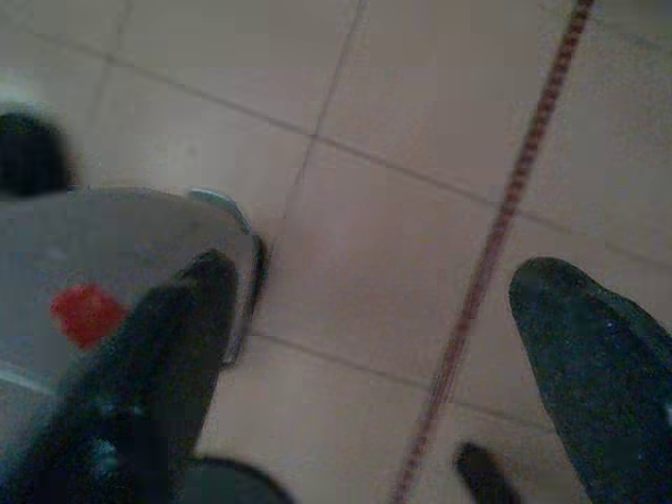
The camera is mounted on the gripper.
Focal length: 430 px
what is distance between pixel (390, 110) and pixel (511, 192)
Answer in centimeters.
22.0cm
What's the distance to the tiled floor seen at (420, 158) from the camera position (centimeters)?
62.0cm
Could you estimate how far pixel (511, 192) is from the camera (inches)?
25.0in
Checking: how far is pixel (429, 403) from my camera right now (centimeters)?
64.7cm
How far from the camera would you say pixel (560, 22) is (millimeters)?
625mm
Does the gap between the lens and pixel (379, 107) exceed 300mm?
Yes
